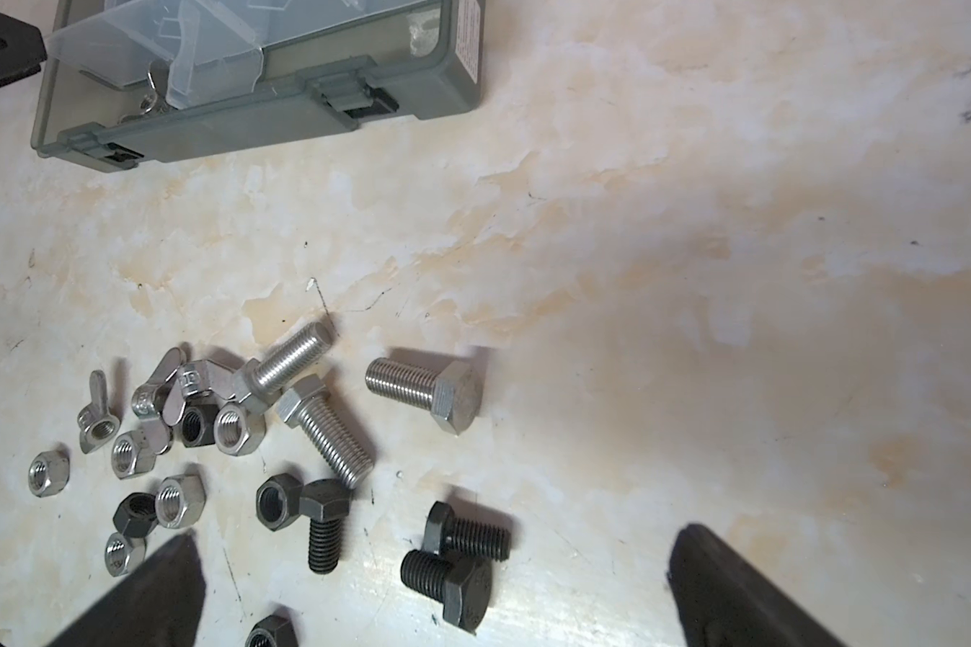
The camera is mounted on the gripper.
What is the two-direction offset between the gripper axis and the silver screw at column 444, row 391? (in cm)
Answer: 0.4 centimetres to the right and 3.4 centimetres down
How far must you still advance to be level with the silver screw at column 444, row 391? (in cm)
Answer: 8.9 centimetres
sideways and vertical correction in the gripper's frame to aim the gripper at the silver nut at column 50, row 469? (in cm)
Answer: 24.9 centimetres to the left and 15.8 centimetres down
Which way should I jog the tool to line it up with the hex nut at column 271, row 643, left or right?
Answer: Left
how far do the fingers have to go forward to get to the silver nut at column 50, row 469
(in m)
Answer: 0.170 metres
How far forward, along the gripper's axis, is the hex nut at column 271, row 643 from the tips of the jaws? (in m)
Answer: 0.065 metres
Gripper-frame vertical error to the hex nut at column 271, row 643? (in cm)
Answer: 14.9 centimetres down
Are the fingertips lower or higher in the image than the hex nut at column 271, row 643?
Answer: Higher
